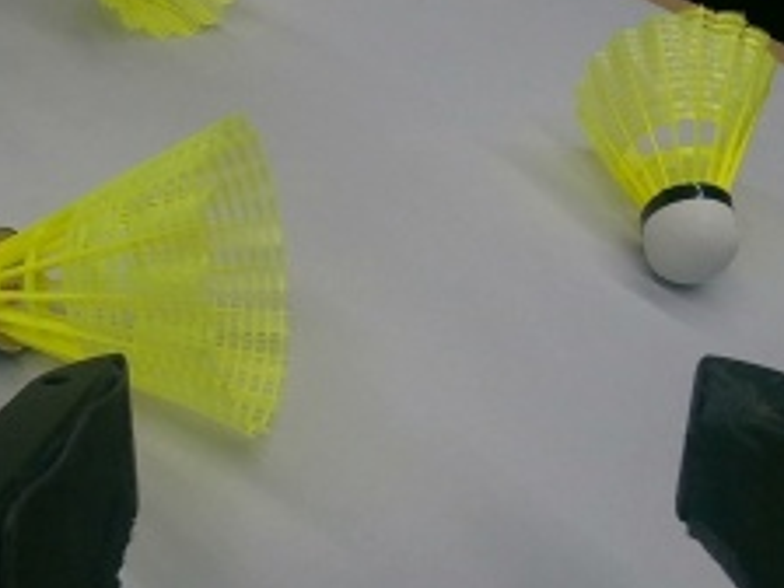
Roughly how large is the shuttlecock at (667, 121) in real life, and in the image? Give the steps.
True span ≈ 7.4 cm
Edge pixels: (644, 236), (691, 10)
Span in the image = sqrt((691 - 644)^2 + (236 - 10)^2) = 231 px
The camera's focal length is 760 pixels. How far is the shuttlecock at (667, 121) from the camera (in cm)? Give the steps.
Distance = focal length * true span / span in the image = 760 * 7.4 / 231 = 24.3 cm
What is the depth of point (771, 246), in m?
0.259
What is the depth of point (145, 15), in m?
0.287
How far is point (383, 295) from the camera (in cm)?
20.8
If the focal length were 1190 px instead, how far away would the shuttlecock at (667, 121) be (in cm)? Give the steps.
Distance = focal length * true span / span in the image = 1190 * 7.4 / 231 = 38.1 cm
